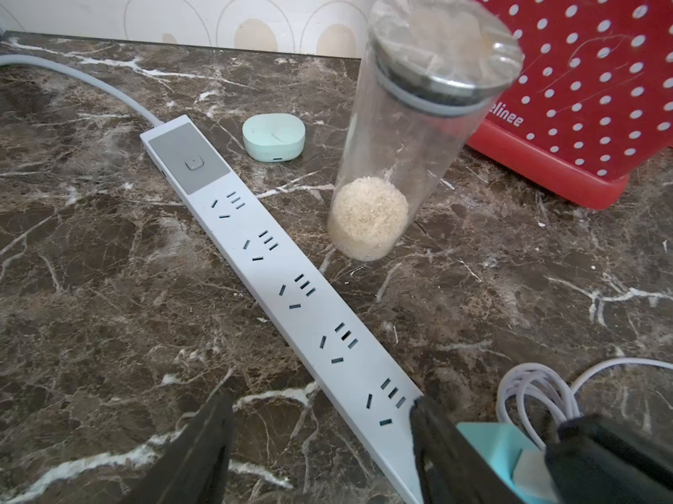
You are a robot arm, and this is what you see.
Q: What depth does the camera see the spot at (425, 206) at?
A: 28.5 cm.
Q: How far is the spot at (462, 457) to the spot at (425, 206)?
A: 24.1 cm.
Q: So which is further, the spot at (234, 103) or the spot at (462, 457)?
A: The spot at (234, 103).
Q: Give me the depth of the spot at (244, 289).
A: 21.7 cm.
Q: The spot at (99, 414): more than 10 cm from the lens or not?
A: Yes.
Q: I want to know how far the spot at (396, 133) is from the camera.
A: 13.6 cm.
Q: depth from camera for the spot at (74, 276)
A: 19.9 cm.
